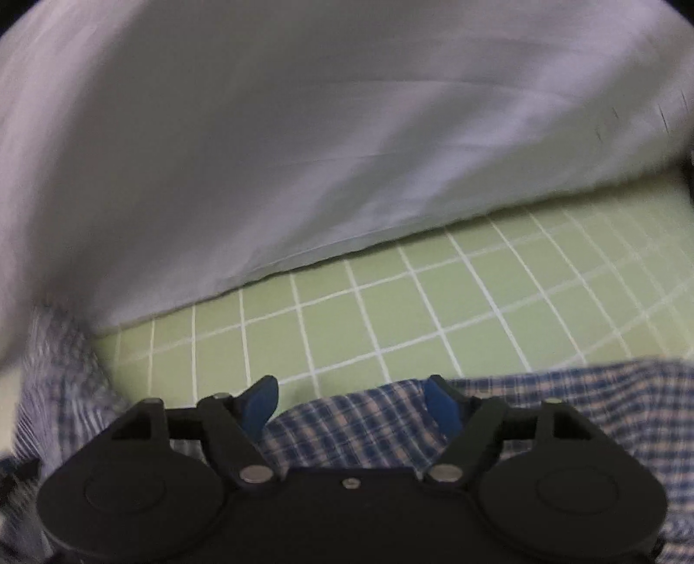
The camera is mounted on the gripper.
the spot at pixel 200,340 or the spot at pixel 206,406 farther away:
the spot at pixel 200,340
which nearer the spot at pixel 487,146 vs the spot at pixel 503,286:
the spot at pixel 487,146
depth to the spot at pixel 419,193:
17.8 centimeters
